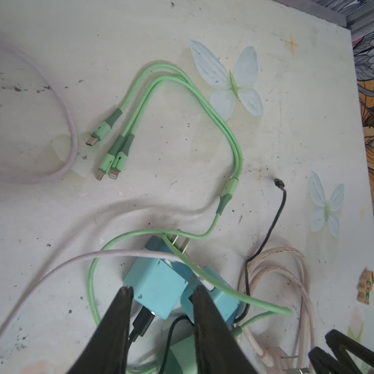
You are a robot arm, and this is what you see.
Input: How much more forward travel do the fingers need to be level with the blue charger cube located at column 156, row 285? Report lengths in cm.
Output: 4.6 cm
